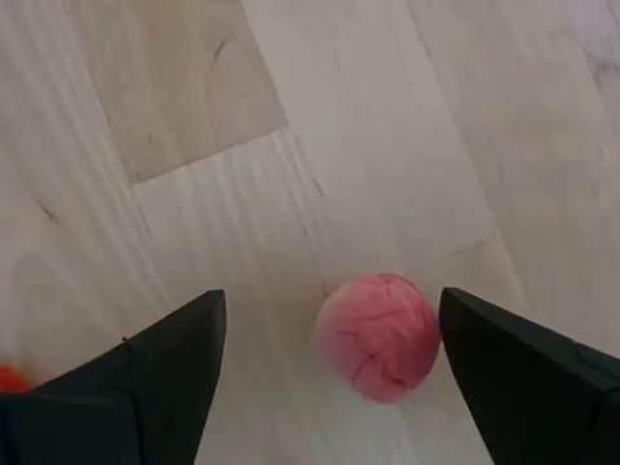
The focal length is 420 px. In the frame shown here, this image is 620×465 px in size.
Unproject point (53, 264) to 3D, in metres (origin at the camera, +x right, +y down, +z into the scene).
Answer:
(-0.071, 0.009, 0.111)

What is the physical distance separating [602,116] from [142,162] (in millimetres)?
139

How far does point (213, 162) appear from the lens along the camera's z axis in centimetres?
11.8

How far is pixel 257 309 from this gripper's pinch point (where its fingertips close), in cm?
2.2

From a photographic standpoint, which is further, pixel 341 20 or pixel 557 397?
pixel 341 20

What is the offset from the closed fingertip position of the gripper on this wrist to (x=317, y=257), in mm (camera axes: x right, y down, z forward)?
(-4, -12, 10)

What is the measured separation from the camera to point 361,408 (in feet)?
0.387

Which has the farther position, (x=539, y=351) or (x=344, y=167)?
(x=344, y=167)

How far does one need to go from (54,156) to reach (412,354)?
0.353 feet

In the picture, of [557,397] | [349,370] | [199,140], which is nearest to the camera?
[557,397]

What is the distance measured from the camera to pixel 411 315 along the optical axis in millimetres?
96

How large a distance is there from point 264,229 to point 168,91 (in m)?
0.048

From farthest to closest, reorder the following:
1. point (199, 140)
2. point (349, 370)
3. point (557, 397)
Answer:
point (199, 140) > point (349, 370) > point (557, 397)

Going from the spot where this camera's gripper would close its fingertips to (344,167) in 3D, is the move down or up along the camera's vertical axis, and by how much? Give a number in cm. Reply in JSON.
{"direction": "up", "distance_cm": 3.8}

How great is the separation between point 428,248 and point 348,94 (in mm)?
51

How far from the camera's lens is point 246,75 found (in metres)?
0.120

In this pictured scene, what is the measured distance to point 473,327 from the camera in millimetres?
89

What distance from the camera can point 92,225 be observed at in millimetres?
113

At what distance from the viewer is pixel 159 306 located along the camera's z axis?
11.4cm

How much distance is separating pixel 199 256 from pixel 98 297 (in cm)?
3.0

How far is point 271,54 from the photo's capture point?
0.399 ft

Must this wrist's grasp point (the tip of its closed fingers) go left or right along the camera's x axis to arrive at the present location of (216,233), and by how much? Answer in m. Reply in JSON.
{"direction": "left", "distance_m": 0.032}

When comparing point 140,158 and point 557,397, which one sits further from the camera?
point 140,158

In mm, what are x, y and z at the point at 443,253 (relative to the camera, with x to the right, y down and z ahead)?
(39, 6, 123)

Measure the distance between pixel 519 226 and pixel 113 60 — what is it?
0.128 metres

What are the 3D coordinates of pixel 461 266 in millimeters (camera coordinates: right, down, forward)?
(44, 10, 124)

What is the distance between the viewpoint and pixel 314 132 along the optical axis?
0.399ft
